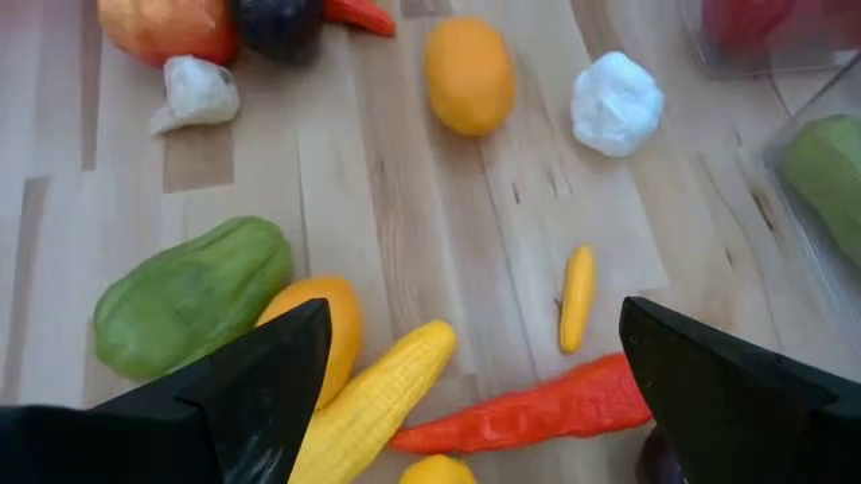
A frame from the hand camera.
Query: If the red carrot at (587, 404) and the green wrinkled toy fruit at (190, 300) exchange spots in this image, where does the green wrinkled toy fruit at (190, 300) sit relative to the red carrot at (587, 404), right or left?
Result: right
Query: If I'm facing the camera, should I look to my right or left of the red carrot at (587, 404) to find the green wrinkled toy fruit at (190, 300)?
Result: right
